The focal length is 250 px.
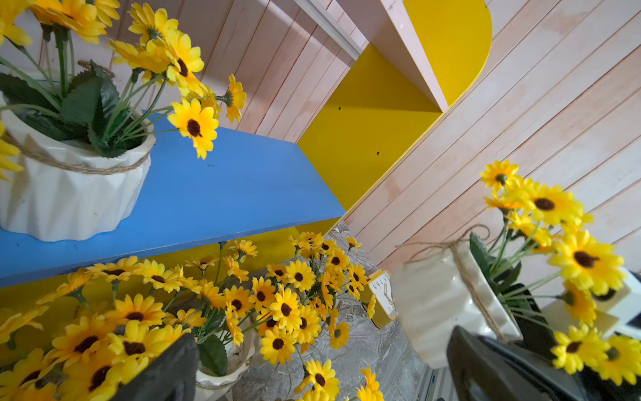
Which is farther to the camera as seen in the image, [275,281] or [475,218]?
[475,218]

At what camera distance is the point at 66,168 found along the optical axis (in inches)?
6.13

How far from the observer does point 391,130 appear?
18.55 inches

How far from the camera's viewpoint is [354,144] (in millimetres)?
515

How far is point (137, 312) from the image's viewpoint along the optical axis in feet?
0.648

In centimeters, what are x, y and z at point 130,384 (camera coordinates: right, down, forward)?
(-4.9, 4.4, 6.6)

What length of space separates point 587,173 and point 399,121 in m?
0.494

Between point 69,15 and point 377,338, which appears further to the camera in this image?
point 377,338

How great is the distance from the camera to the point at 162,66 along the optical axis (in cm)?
16.2

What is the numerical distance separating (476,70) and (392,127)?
5.88 inches

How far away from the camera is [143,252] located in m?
0.223

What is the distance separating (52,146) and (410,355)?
69.8 cm

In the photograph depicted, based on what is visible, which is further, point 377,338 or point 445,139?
point 445,139

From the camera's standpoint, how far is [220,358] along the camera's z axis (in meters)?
0.270

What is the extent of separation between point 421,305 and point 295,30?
0.575 metres

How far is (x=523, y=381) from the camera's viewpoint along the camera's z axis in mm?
69

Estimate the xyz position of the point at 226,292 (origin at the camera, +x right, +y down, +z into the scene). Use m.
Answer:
(-0.097, 0.089, 0.264)

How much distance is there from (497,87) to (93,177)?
83.1 cm

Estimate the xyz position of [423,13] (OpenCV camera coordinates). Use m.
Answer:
(0.179, -0.304, 0.433)

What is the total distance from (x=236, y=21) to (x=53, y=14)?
40.4 centimetres

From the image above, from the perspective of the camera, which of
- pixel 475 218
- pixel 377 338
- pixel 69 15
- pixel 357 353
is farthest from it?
pixel 475 218

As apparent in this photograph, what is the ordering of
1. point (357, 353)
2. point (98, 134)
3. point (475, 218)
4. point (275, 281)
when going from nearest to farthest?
point (98, 134) → point (275, 281) → point (357, 353) → point (475, 218)

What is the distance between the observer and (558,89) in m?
0.595
